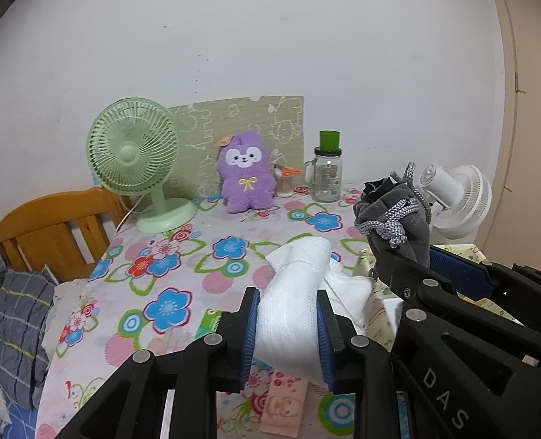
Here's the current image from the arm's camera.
<question>Depth estimate for the jar at (328, 176), please.</question>
<answer>23.6 inches</answer>
<question>What's the z-distance of point (201, 108) from the camera?</question>
<answer>23.7 inches</answer>
<question>Tell me which of the plush at (247, 172) and the green fan at (134, 156) is more distant from the lens.</question>
<answer>The plush</answer>
<question>How far is the flowered bench at (188, 269) from where the picture was taken?</question>
<answer>16.4 inches</answer>
<question>what is the distance from camera to point (233, 211) minus the distance to the white pouch at (293, 311)</question>
<answer>19.7 inches</answer>
<question>The pink cloth at (285, 408) is how far from the camera?</question>
<answer>7.4 inches</answer>
